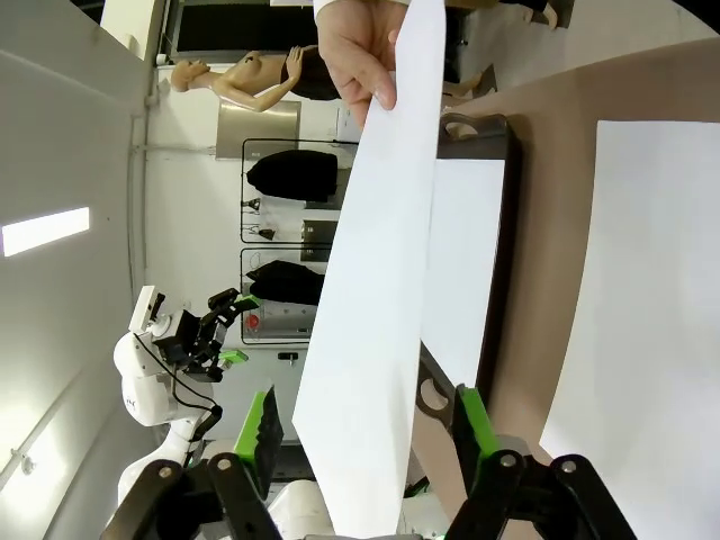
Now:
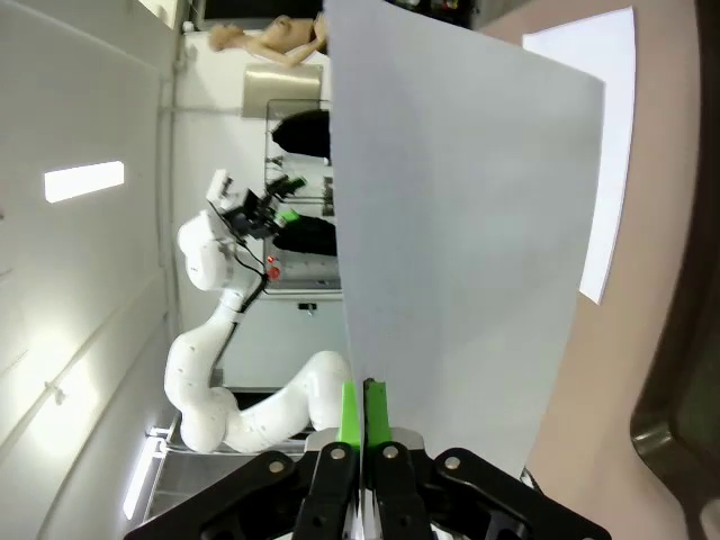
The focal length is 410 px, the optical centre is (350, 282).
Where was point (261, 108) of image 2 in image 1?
[236, 148]
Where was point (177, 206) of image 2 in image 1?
[150, 251]
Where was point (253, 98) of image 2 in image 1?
[228, 137]
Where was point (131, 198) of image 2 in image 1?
[99, 244]
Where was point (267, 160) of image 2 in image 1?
[243, 203]
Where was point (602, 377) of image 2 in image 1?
out of view
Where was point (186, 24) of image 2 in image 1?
[159, 56]
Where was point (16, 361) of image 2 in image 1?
out of view
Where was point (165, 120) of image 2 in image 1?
[137, 159]
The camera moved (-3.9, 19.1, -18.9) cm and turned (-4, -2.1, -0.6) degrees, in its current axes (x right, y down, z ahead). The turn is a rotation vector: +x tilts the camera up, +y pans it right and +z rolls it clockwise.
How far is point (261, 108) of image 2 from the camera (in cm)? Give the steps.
Same point in image 1: (236, 148)
Lens distortion: too large to triangulate
Depth: about 370.7 cm
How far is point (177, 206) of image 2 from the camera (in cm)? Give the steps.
Same point in image 1: (150, 251)
Lens distortion: too large to triangulate
Depth: about 403.0 cm
